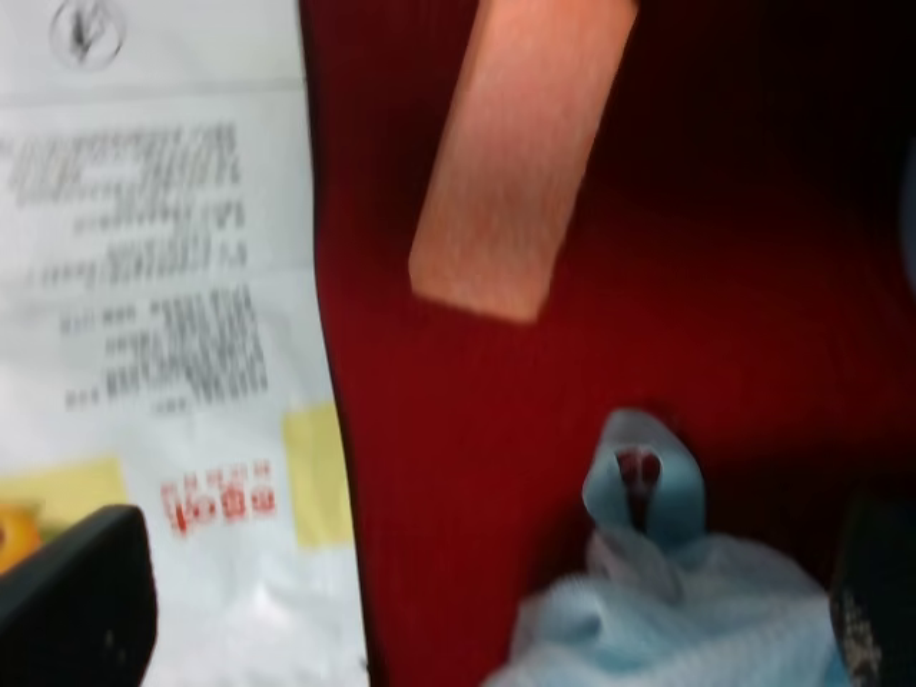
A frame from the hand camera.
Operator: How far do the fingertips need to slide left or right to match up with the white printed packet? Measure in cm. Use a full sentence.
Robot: Centering the tool tip on the white printed packet calls for a sideways translation of 7.1 cm to the left.
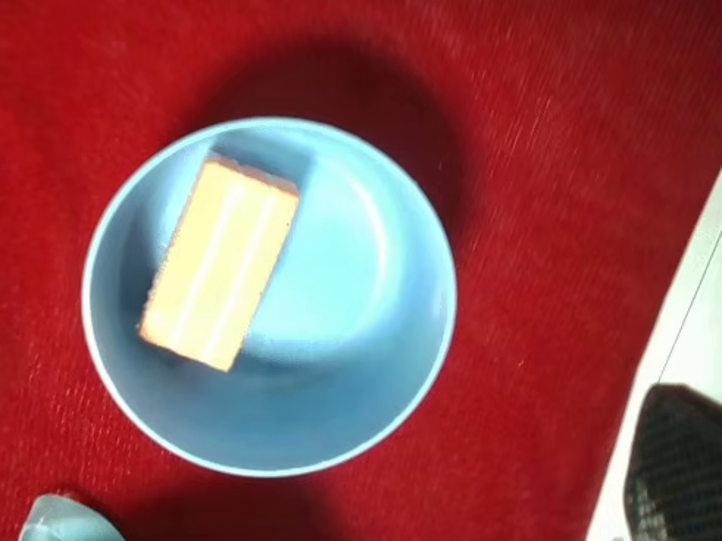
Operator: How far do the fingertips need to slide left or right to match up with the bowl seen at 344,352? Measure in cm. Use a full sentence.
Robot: Centering the tool tip on the bowl calls for a sideways translation of 2.9 cm to the right.
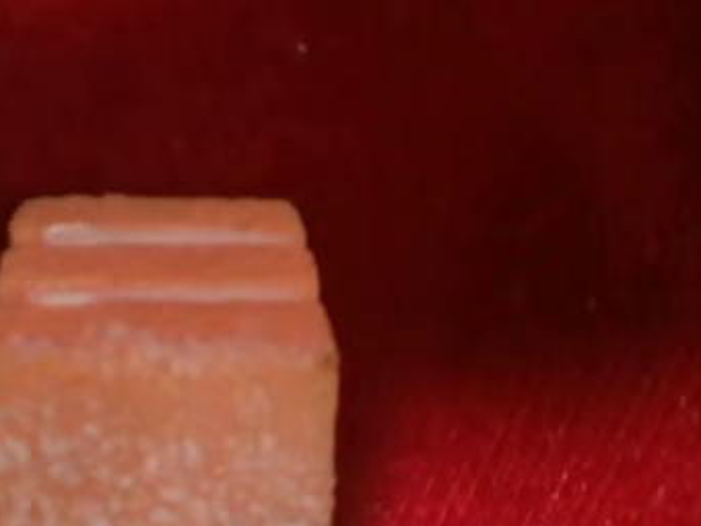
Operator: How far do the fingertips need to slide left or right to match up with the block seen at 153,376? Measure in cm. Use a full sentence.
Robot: Centering the tool tip on the block seen at 153,376 calls for a sideways translation of 1.0 cm to the left.
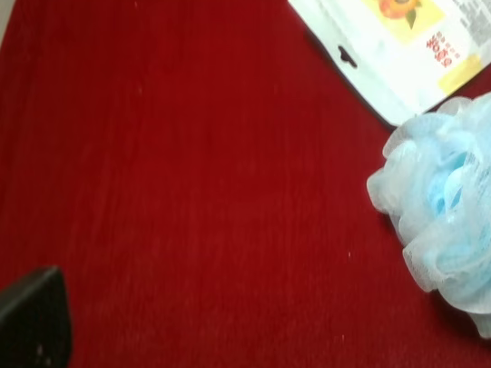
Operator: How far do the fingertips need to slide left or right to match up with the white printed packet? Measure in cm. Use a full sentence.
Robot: Centering the tool tip on the white printed packet calls for a sideways translation of 10.3 cm to the right.
